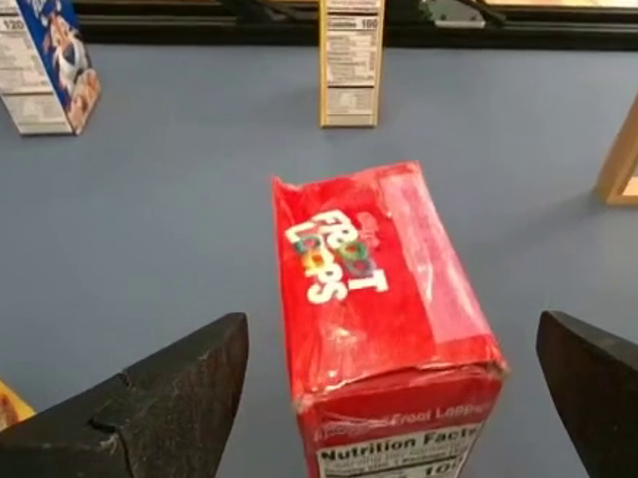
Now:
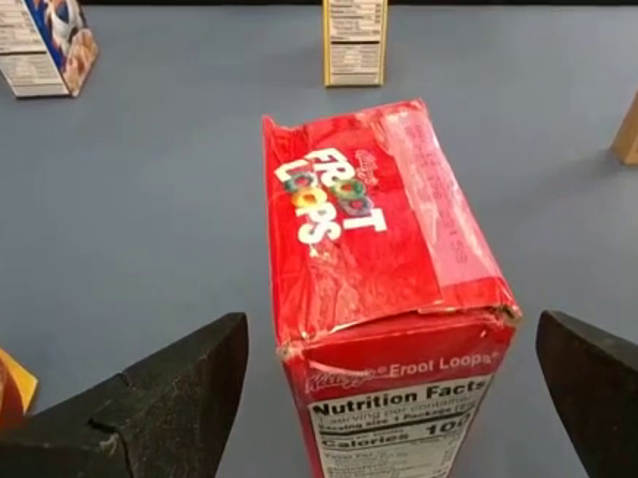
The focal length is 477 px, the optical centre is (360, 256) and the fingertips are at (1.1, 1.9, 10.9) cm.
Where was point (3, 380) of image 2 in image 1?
[9, 418]
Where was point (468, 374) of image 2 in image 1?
[461, 422]
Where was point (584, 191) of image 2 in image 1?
[567, 230]
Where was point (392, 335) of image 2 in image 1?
[394, 389]
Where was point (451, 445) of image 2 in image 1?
out of view
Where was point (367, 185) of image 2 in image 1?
[369, 247]
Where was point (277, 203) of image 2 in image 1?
[288, 263]
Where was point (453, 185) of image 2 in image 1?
[448, 247]
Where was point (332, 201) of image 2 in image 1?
[338, 262]
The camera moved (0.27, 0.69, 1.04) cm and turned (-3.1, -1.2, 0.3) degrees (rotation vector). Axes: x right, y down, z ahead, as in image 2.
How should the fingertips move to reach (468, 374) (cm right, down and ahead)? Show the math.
Same point in image 1: (461, 422)
Lens distortion: small
Without the rotation = (461, 422) rotated by (3.1, 1.2, -0.3) degrees = (470, 394)
Parallax in y = 394 - 374 = 20 px
Pixels from centre = 394 - 256 = 138 px
Depth = (focal length · move down - pixels from centre · move ahead) / parallax = (477 · 0.69 - 138 · 1.04) / 20 = (329.13 - 143.52) / 20 = 185.61 / 20 = 9.3 cm
Right of the camera = (x - centre x) · depth / focal length = (468 - 360) · 9.3 / 477 = 2.1 cm
Down from the camera = (y - centre y) · depth / focal length = (374 - 256) · 9.3 / 477 = 2.3 cm
From the fingertips = (right, down, depth) - fingertips = (2.1, 2.3, 9.3) - (1.1, 1.9, 10.9) = (1.0, 0.4, -1.6) cm
Between the fingers? yes
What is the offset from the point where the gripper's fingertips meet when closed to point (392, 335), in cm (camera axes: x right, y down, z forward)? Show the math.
Same point in image 1: (394, 389)
Lens distortion: small
Without the rotation = (394, 389) rotated by (3.1, 1.2, -0.3) degrees = (404, 362)
Parallax in y = 362 - 335 = 27 px
Pixels from centre = 362 - 256 = 106 px
Depth = (focal length · move down - pixels from centre · move ahead) / parallax = (477 · 0.69 - 106 · 1.04) / 27 = (329.13 - 110.24) / 27 = 218.89 / 27 = 8.1 cm
Right of the camera = (x - centre x) · depth / focal length = (392 - 360) · 8.1 / 477 = 0.5 cm
Down from the camera = (y - centre y) · depth / focal length = (335 - 256) · 8.1 / 477 = 1.3 cm
From the fingertips = (right, down, depth) - fingertips = (0.5, 1.3, 8.1) - (1.1, 1.9, 10.9) = (-0.6, -0.6, -2.8) cm
Between the fingers? maybe
